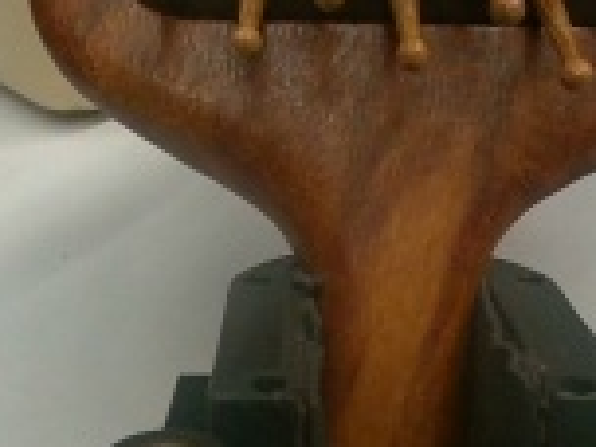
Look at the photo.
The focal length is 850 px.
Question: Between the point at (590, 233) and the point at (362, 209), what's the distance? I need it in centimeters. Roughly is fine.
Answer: They're about 17 centimeters apart.

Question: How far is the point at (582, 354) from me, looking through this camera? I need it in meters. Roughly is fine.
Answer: Approximately 0.07 meters.

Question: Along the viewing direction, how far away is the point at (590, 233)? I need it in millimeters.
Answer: Close to 240 millimeters.

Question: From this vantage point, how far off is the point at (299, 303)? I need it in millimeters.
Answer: Close to 85 millimeters.

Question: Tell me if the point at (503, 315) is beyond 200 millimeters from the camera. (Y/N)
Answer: N

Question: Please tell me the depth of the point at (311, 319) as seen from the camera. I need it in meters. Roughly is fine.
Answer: Around 0.08 meters.

